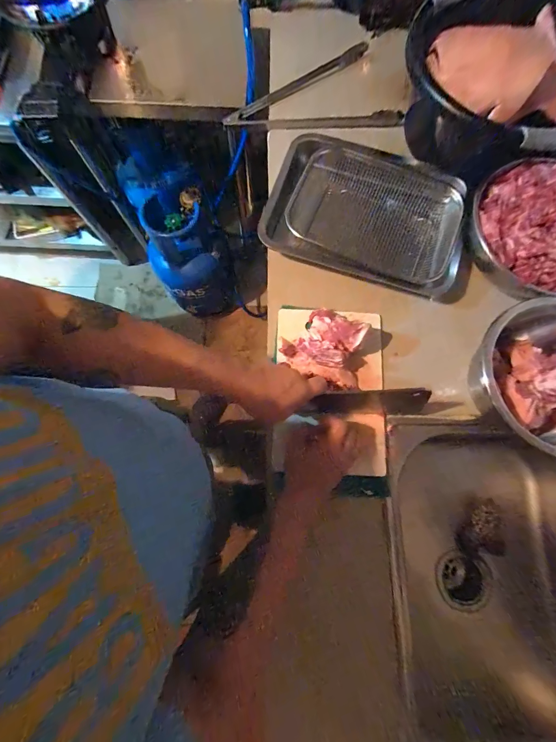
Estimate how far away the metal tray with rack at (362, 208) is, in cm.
55.8
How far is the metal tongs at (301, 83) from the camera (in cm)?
64.6
